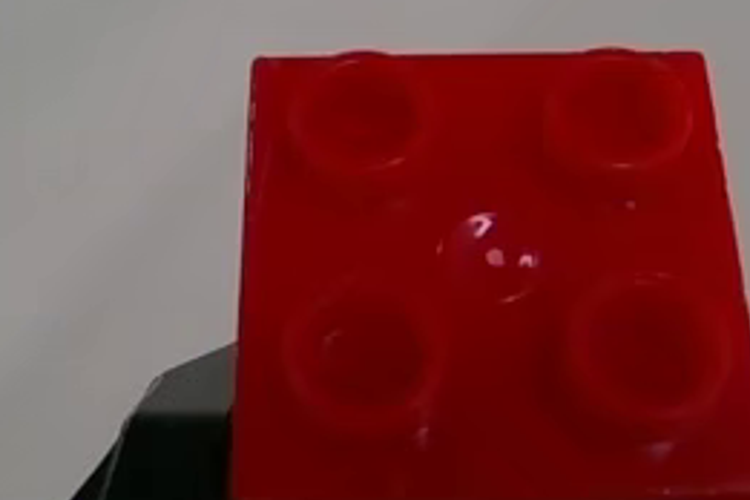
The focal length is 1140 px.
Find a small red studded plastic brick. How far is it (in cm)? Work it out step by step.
Position in the image: (504, 418)
Edges: (240, 337), (749, 331)
Size in the image = √((749 − 240)² + (337 − 331)²) = 509 px
Real size ≈ 3.2 cm
Depth = focal length × real size ÷ size in the image = 1140 × 3.2 ÷ 509 = 7.2 cm
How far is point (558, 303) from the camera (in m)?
0.072
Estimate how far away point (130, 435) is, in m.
0.073
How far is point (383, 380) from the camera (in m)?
0.069
